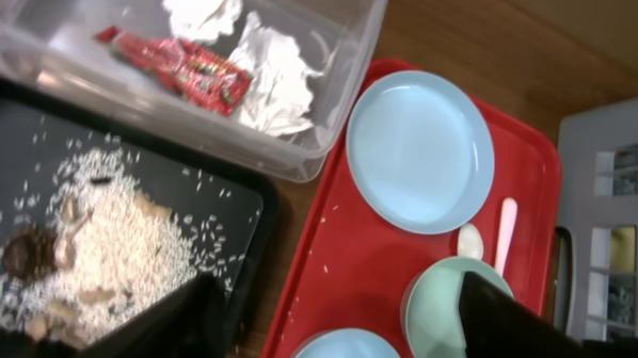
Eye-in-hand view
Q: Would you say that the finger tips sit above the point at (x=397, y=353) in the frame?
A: Yes
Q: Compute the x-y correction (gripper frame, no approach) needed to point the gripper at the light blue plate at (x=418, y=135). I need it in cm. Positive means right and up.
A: (9.0, -7.4)
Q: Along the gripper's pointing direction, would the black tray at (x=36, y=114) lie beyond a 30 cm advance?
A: No
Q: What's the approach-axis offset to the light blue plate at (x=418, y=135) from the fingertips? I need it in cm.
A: 31.0
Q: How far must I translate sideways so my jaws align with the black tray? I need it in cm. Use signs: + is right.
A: -26.1
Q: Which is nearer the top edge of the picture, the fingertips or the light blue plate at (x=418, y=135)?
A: The light blue plate at (x=418, y=135)
